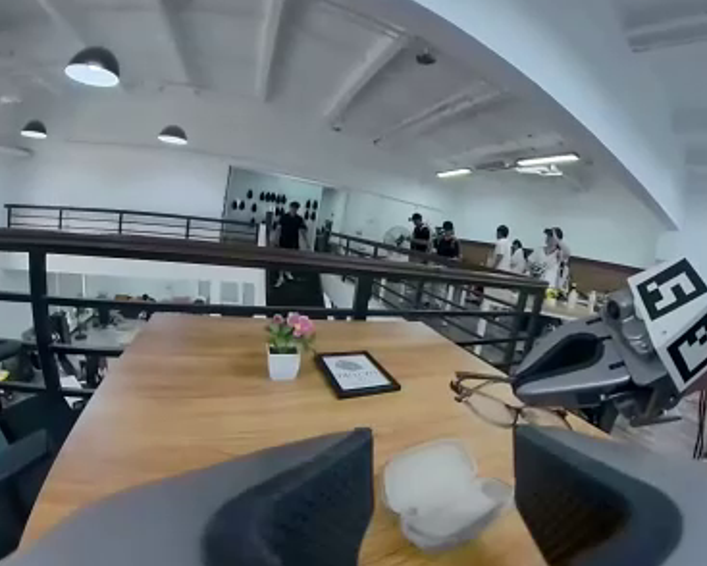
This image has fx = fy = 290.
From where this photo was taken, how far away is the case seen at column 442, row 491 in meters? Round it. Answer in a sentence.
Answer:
Seen from the camera, the case seen at column 442, row 491 lies at a depth of 0.33 m.
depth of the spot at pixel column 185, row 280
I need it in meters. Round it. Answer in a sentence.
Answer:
In camera coordinates, the spot at pixel column 185, row 280 has a depth of 4.79 m.
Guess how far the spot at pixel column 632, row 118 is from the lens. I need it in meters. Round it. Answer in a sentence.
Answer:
The spot at pixel column 632, row 118 is at a depth of 1.65 m.
